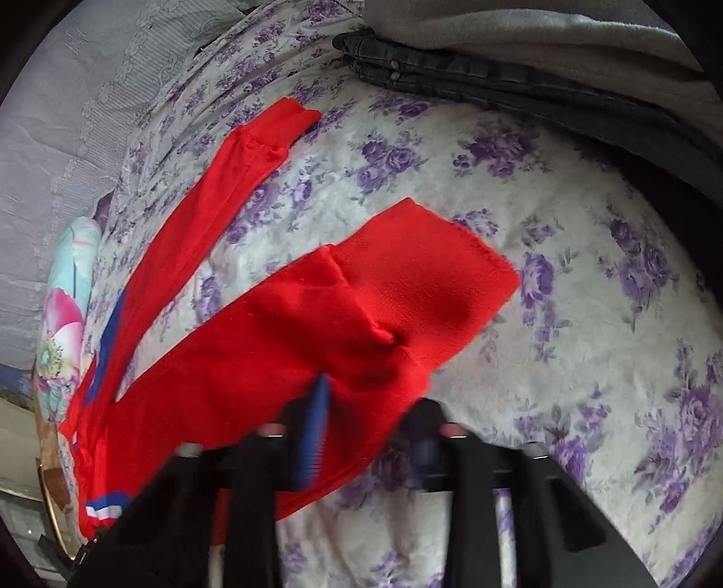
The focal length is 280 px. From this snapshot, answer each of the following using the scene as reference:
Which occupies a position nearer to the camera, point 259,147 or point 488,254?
point 488,254

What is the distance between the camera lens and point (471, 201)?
126 millimetres

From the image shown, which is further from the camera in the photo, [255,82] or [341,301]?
[255,82]

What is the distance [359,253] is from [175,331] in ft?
0.578

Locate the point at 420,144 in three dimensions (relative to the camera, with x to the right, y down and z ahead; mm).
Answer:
(36, -104, 152)

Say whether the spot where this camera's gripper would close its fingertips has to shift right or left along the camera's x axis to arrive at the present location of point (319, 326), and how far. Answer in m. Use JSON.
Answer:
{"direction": "left", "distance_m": 0.019}

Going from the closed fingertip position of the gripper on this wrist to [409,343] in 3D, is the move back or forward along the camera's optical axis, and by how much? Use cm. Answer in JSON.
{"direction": "back", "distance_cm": 2.8}

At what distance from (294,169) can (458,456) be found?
0.210 meters

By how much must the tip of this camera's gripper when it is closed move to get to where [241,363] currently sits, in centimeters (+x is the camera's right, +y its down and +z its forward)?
(-6.6, -0.7, 0.8)

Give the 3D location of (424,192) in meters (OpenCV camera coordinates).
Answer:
(0.033, -0.063, 0.139)

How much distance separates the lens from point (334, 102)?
211 mm

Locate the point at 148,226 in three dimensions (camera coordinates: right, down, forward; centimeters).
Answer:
(-33.4, -12.7, 32.5)

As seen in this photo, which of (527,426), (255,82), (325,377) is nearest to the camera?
(527,426)

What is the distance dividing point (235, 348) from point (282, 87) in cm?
33.1

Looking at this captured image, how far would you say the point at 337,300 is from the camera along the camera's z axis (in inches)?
4.42

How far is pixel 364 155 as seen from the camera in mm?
167

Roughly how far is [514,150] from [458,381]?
0.131m

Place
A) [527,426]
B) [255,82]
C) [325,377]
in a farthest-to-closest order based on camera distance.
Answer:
1. [255,82]
2. [325,377]
3. [527,426]

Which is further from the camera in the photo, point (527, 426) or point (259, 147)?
point (259, 147)

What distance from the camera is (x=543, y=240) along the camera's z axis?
10.5 centimetres

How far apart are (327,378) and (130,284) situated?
0.989 feet

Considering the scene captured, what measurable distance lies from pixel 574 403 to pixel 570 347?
23 millimetres

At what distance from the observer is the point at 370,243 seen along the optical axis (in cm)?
12.0

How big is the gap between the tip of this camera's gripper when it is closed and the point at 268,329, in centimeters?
5.4

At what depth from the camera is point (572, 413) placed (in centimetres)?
8.0

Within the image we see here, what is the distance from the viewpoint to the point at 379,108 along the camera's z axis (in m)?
0.180

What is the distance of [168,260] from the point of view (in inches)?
8.09
